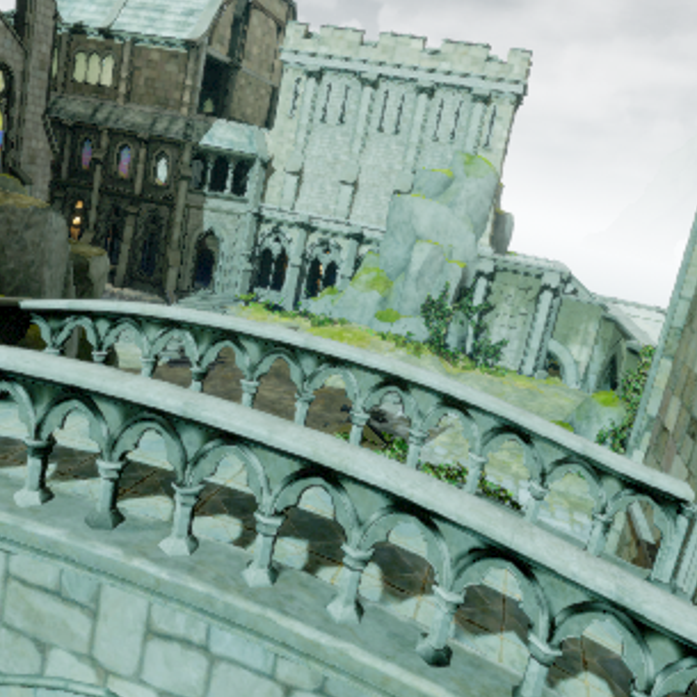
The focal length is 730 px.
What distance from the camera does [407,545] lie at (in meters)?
7.36

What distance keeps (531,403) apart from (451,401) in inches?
1164

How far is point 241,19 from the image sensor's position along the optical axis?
144 feet

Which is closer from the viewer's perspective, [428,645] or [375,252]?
[428,645]

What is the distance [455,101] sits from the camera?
40988mm

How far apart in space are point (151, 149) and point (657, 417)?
3641cm

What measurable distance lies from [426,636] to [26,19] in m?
36.9

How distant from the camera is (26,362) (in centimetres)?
547

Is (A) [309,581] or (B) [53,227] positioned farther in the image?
(B) [53,227]

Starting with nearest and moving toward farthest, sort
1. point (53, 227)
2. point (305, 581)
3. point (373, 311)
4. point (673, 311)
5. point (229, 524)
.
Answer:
point (305, 581)
point (229, 524)
point (673, 311)
point (53, 227)
point (373, 311)

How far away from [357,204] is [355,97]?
6127 mm

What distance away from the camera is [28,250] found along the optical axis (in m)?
14.3

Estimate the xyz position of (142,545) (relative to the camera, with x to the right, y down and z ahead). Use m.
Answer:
(-1.59, 1.49, 5.50)

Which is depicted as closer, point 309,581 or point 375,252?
point 309,581

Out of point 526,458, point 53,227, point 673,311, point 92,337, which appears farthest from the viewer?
point 53,227

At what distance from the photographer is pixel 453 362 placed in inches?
1584

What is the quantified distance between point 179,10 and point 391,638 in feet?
144

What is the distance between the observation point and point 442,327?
4030 cm

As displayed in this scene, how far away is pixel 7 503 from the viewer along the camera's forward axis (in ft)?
18.6

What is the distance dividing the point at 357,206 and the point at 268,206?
213 inches

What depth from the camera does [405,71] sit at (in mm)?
41073

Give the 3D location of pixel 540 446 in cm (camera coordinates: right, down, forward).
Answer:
(197, 101, 792)

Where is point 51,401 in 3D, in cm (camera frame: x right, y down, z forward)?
(-236, 40, 559)
